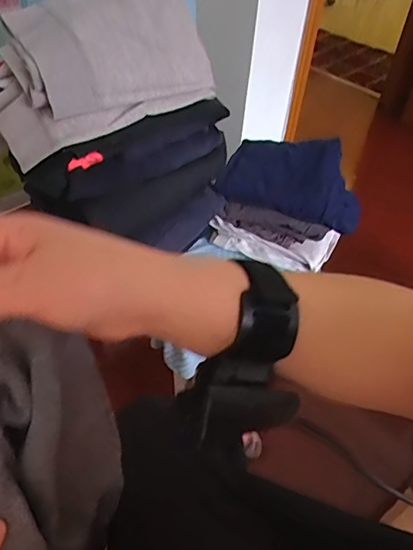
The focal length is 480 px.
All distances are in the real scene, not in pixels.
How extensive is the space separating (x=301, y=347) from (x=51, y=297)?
0.151 meters

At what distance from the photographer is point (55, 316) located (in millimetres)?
214

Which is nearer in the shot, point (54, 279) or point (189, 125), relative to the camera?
point (54, 279)

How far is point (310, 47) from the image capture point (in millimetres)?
1476

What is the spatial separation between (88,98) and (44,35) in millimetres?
115

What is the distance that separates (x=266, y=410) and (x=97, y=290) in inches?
4.87

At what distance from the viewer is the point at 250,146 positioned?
99.4 cm

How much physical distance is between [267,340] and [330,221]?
26.06 inches

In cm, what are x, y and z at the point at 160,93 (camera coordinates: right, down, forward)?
(-6.6, -26.0, 68.8)

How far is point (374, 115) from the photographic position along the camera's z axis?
2.158 metres

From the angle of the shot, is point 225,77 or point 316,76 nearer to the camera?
point 225,77

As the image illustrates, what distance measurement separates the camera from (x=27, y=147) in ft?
2.167

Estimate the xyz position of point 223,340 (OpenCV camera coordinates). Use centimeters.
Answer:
(0.9, 3.6, 26.0)

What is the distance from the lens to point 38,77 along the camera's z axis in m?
0.638

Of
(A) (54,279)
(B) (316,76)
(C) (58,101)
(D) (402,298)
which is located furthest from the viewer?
(B) (316,76)

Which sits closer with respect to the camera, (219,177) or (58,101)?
(58,101)

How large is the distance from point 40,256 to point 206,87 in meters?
0.586

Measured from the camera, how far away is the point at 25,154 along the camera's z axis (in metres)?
0.662

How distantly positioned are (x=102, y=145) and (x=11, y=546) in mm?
535

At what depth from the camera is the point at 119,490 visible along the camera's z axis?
1.463 ft

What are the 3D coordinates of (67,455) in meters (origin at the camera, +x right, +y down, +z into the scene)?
(-0.089, 0.116, 0.303)

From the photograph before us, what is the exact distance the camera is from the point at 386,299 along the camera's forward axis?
309 millimetres

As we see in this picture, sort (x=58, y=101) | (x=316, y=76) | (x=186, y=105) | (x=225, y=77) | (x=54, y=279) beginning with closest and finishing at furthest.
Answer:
(x=54, y=279), (x=58, y=101), (x=186, y=105), (x=225, y=77), (x=316, y=76)
